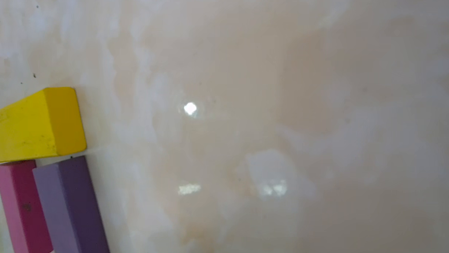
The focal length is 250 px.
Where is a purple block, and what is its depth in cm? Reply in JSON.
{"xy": [65, 185], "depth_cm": 11.8}
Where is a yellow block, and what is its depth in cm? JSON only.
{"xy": [36, 127], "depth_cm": 12.1}
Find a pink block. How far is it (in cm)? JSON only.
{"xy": [28, 231], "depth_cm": 15.8}
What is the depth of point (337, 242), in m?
0.069
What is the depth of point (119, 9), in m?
0.100
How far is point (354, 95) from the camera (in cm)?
6.1
